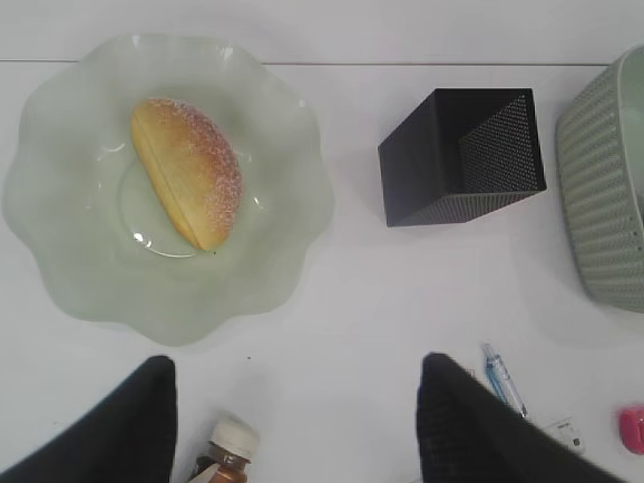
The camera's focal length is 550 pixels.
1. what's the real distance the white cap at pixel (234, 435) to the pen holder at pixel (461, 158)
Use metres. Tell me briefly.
Roughly 0.286 meters.
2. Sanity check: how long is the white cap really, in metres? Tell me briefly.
0.031 meters or so.
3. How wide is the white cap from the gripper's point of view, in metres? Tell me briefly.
roughly 0.021 meters
